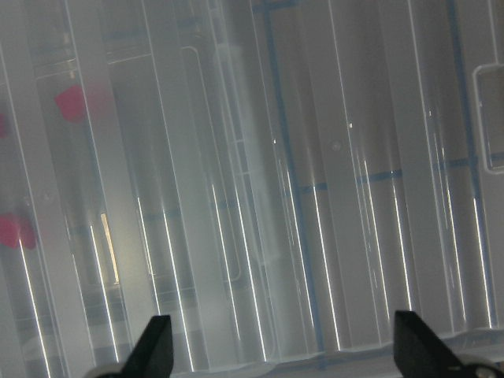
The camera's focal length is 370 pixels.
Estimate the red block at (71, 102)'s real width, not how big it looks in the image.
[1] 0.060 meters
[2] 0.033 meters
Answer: [2] 0.033 meters
